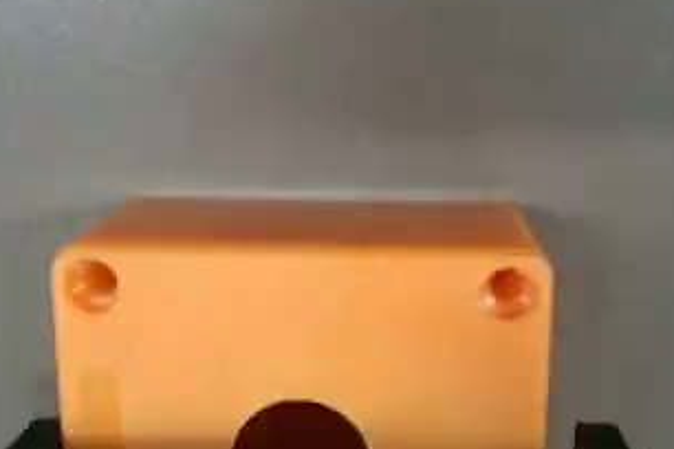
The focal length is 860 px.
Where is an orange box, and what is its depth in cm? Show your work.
Position in the image: (307, 384)
Opposite edges: (62, 426), (545, 432)
Size in pixels = √((545 − 62)² + (432 − 426)²) = 483 px
Actual size ≈ 7.6 cm
Depth = focal length × actual size ÷ size in pixels = 860 × 7.6 ÷ 483 = 13.5 cm
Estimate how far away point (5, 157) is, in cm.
15.9
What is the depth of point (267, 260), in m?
0.131
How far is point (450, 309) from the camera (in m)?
0.131
